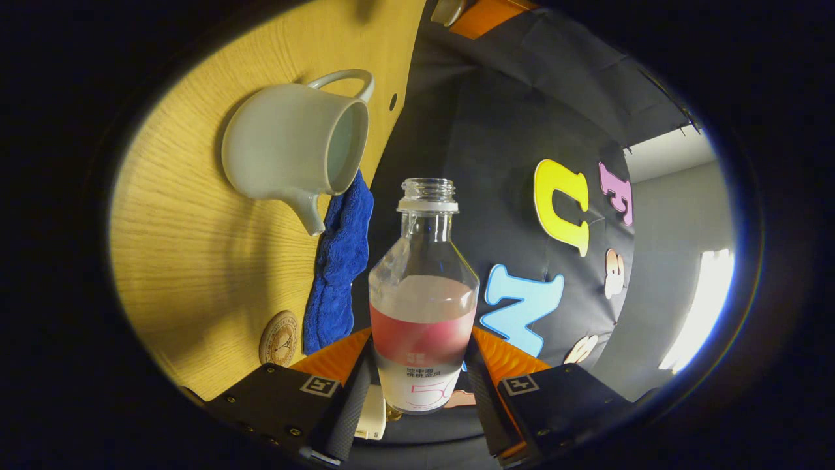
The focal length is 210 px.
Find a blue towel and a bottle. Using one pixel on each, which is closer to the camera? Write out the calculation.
Blue towel: pixel (343, 240), depth ≈ 27.6 cm
Bottle: pixel (421, 278), depth ≈ 8.9 cm
Comparison: 8.9 < 27.6
Answer: bottle
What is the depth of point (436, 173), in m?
0.550
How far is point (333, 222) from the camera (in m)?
0.272
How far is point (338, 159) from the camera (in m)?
0.120
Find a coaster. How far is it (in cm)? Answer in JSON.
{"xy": [279, 338], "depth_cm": 16.2}
